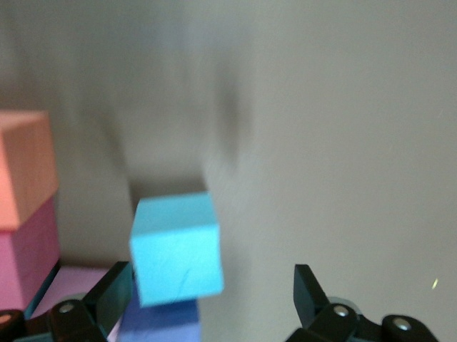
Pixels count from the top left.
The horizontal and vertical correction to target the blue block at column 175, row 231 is 0.024 m left and 0.026 m up.
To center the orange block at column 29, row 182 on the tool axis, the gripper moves 0.120 m left and 0.056 m up.
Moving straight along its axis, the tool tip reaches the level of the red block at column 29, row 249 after 0.026 m.
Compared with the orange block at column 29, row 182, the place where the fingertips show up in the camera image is lower.
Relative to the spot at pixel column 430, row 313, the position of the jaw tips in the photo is higher.
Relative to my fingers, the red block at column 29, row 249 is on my left.
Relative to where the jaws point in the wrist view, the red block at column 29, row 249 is 0.008 m up.
